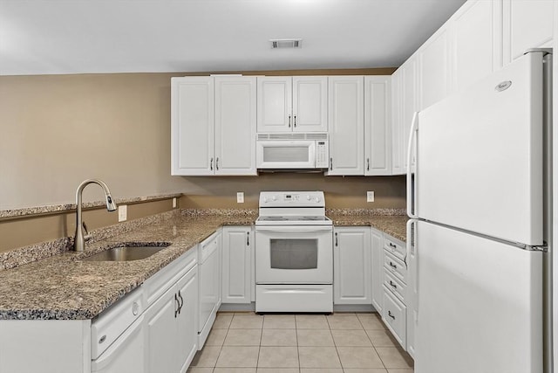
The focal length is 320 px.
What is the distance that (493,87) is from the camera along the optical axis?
40.9 inches

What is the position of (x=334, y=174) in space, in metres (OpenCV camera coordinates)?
(0.59, -0.13, 3.36)

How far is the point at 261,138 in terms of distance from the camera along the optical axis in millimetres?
3293

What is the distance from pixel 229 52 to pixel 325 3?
1208mm

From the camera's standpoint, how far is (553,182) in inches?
34.6

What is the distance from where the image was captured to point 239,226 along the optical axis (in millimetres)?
3129

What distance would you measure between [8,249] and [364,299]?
9.08 feet

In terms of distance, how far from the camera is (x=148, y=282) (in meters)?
1.38

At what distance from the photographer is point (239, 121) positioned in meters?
3.36

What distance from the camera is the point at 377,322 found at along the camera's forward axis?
9.50 feet

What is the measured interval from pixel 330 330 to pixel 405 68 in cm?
245

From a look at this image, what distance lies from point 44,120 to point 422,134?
13.7ft

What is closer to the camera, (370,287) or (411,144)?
(411,144)

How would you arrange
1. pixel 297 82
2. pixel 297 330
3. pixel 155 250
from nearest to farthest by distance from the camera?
pixel 155 250 → pixel 297 330 → pixel 297 82

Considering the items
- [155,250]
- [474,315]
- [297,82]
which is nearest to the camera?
[474,315]

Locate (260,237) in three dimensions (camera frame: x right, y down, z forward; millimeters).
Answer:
(-181, 489, 3051)

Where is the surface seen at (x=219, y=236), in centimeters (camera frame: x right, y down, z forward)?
(-57, 48, 303)

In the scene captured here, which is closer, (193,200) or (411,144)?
(411,144)

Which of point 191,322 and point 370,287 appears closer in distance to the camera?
point 191,322

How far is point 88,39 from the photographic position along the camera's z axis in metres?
2.96

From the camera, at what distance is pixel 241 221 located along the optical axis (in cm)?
318

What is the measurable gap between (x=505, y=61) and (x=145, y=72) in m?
3.55

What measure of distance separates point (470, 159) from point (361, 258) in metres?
2.09
